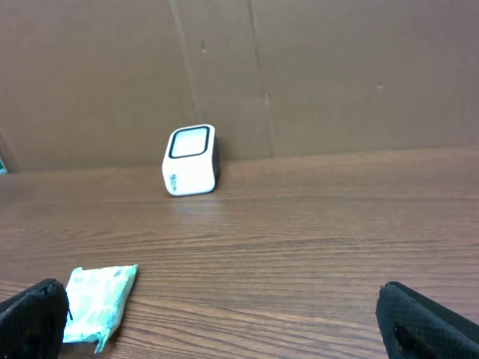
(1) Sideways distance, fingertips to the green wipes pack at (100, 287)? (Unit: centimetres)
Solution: 13.1 to the left
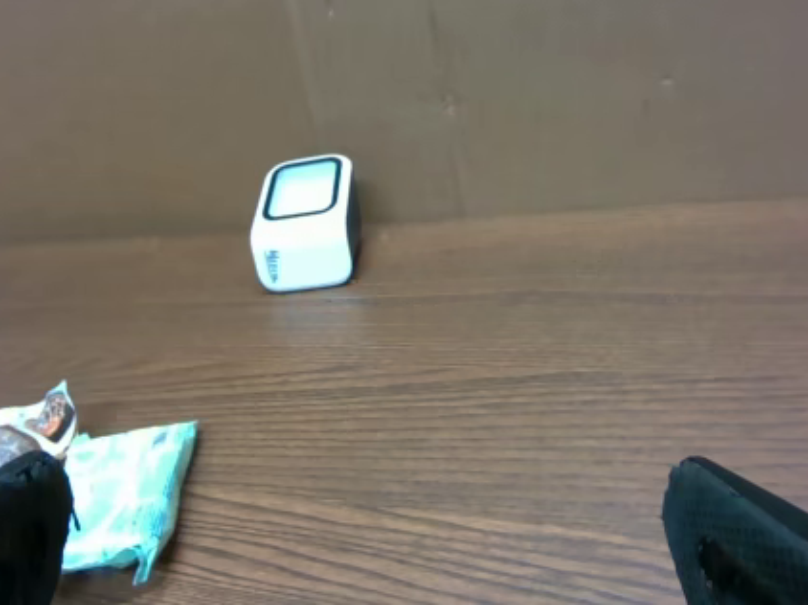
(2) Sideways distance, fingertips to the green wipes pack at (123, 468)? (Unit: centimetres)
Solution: 13.7 to the left
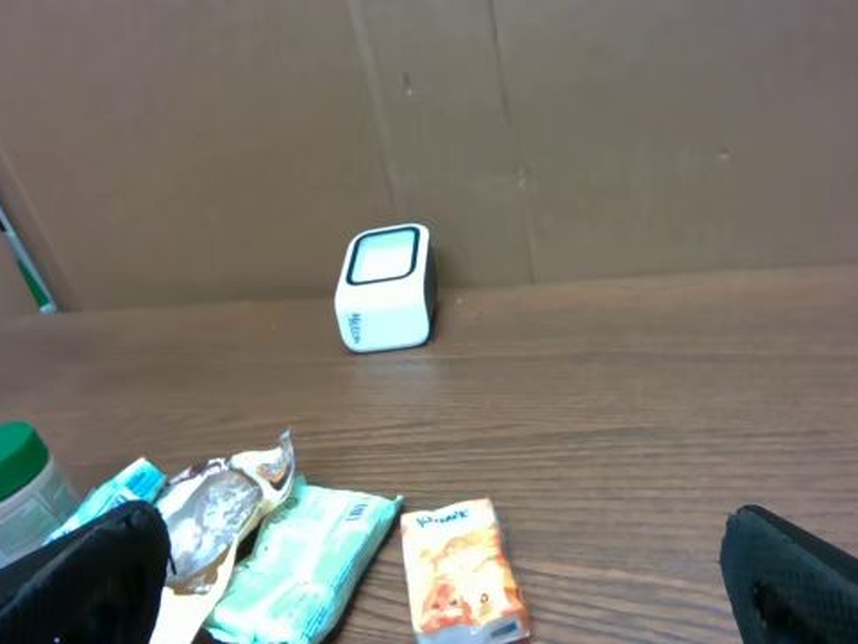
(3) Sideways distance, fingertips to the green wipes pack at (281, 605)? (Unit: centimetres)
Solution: 8.2 to the left
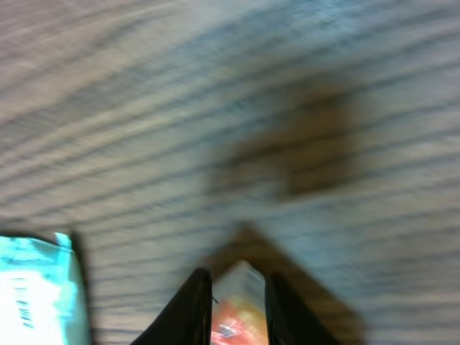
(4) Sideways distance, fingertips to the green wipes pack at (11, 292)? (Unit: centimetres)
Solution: 9.7 to the left
